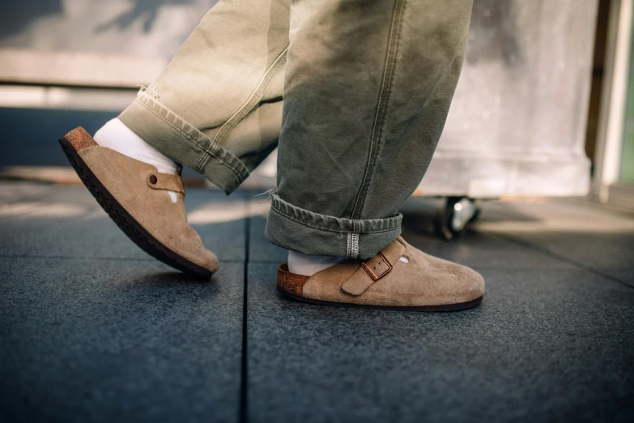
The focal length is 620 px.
(1) If I drew a straight line from the pants hem cuff near <184, 142> to the white sock near <134, 148>, how long would it be?
Solution: 7.1 cm
(2) Determine whether the rolled pant cuff near <328, 232> is located at a distance greater than 190 cm from the camera. Write 1 for yes and 0 for no.
Solution: 0
(3) What depth would a depth sensor at the camera report for the brown suede clog near <389, 282>?
Solution: 82.8 cm
(4) Please report the distance between the lens and the shoe outsole near <373, 306>.
Solution: 83.1 cm
(5) For point <389, 83> and the white sock near <134, 148>, whose distance to the camera is larger?
Solution: the white sock near <134, 148>
